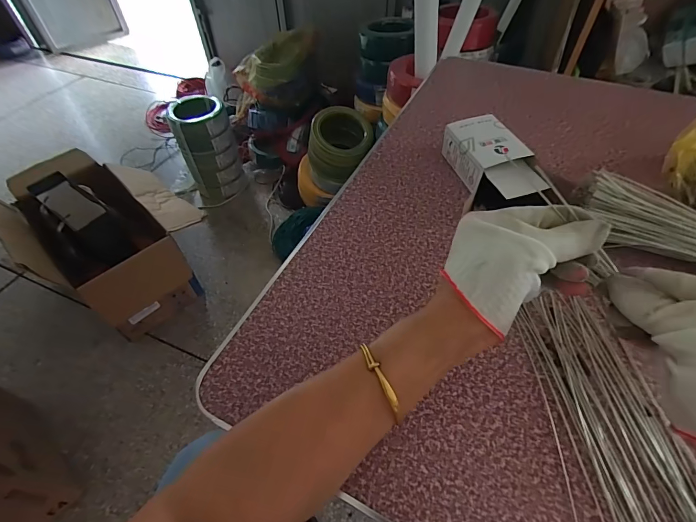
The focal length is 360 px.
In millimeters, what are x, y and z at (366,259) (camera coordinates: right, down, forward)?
(21, -2, 416)

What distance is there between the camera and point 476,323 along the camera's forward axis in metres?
0.240

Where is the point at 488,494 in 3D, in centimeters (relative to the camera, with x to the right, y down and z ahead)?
(10.7, 17.7, 27.3)

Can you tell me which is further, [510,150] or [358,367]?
[510,150]

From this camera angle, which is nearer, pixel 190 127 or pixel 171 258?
pixel 171 258

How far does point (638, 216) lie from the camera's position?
37.1cm

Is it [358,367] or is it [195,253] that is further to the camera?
[195,253]

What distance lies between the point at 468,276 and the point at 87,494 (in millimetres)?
943

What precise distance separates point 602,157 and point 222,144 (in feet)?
3.729

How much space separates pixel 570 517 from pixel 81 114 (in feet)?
9.239

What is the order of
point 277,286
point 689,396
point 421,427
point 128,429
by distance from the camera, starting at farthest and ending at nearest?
1. point 128,429
2. point 277,286
3. point 421,427
4. point 689,396

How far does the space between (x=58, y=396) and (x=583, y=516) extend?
4.027 ft

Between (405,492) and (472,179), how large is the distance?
36.2 centimetres

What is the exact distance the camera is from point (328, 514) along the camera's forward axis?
2.433 ft

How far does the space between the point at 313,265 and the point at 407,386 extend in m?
0.200

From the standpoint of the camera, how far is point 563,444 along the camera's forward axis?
0.292 meters

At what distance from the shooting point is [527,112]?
1.952 ft

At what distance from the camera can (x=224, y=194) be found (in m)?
1.419

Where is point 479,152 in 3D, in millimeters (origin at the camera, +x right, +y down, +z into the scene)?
(166, -137, 456)

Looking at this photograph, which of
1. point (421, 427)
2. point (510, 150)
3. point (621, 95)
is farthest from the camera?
point (621, 95)

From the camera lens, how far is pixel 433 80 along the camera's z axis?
682 millimetres

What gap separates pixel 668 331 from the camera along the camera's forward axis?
214 mm

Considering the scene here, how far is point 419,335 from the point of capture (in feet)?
0.805
